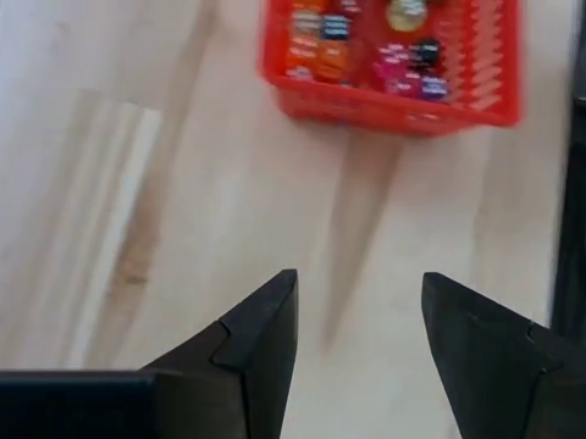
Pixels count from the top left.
Would you say the end effector should go up or down, in its camera view, to point directly at the basket located at <473, 24>?
The answer is up.
which way to nudge the arm for the basket located at <473, 24>, left or right
Right, I think.
